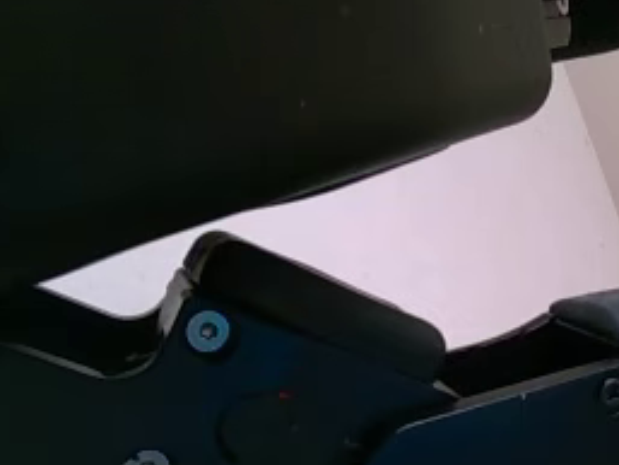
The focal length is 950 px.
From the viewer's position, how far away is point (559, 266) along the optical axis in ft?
1.83

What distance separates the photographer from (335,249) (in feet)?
1.20

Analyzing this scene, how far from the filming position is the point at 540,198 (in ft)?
1.87

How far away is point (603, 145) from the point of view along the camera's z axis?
2.259ft

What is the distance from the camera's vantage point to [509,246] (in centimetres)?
50.1

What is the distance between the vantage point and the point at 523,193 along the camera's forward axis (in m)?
0.55
